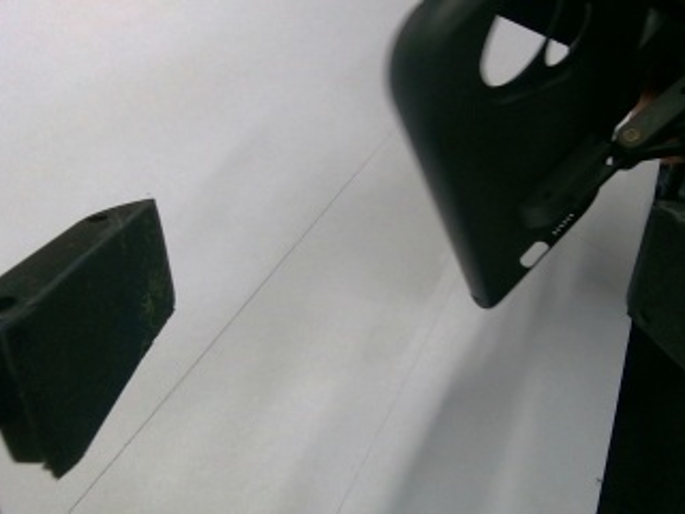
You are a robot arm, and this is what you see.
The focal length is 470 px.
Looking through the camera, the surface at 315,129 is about 13 in away.
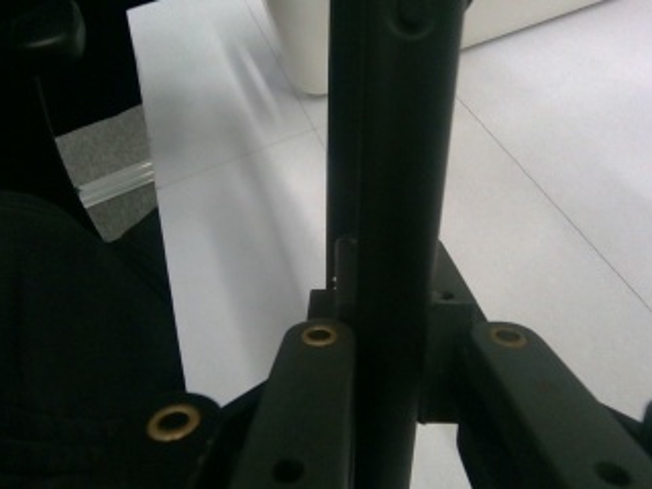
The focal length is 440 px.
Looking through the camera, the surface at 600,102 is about 10 in away.
